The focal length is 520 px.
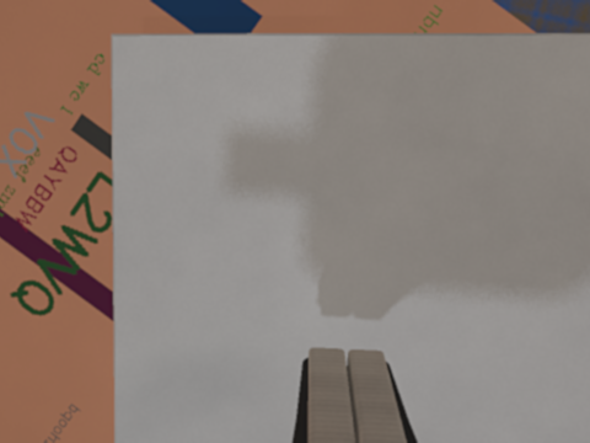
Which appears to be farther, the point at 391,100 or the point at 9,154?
the point at 9,154

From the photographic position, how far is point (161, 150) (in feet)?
0.441

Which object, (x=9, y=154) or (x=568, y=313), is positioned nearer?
(x=568, y=313)

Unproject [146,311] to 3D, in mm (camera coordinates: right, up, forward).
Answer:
(-39, -24, 137)

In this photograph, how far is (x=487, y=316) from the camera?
132 millimetres

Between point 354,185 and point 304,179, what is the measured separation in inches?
0.50

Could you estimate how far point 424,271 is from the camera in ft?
0.433

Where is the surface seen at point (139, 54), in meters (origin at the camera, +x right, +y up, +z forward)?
(-0.039, 0.042, 0.133)

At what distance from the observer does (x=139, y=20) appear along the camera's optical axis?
156 mm

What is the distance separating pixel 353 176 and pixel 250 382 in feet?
0.195

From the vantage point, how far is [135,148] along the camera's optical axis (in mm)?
135

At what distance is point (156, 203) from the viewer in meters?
0.135

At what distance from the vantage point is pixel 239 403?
0.137 meters

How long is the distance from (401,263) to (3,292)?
123 millimetres

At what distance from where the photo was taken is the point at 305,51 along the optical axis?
131mm

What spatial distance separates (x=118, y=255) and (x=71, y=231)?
0.034 meters
